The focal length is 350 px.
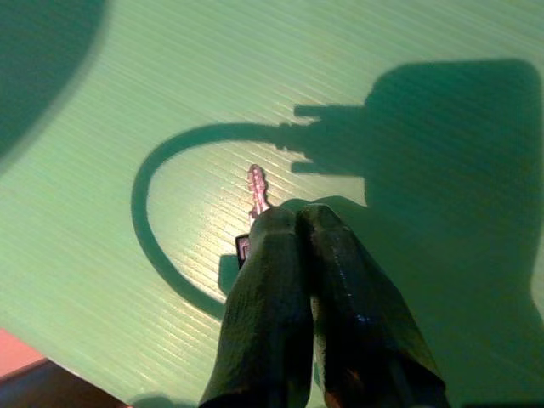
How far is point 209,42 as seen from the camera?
0.113 m

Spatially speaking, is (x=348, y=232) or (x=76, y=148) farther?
(x=76, y=148)

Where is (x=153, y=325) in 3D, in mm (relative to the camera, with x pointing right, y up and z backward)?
(-41, -42, -119)

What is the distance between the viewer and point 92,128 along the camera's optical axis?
0.121 metres

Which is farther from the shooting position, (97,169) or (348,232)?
(97,169)

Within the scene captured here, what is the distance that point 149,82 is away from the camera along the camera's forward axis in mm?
117

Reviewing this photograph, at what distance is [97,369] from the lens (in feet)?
0.403

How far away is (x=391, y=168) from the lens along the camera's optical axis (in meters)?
0.104

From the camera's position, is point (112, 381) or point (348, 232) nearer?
point (348, 232)

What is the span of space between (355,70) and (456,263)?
0.214 feet

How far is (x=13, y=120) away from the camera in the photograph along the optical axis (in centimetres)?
12.6

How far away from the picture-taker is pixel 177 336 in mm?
118

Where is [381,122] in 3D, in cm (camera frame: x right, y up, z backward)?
(3.4, 2.4, -10.5)

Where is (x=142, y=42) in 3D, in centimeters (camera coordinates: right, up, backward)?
(-4.4, 5.5, -11.7)

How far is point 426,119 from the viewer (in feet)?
0.335

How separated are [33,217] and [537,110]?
169 mm

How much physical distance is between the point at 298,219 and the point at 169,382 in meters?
0.072

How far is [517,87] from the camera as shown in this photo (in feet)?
0.321

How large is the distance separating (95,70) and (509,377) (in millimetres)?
165

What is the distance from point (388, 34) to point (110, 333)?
0.135 metres

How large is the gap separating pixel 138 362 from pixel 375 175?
0.102 m
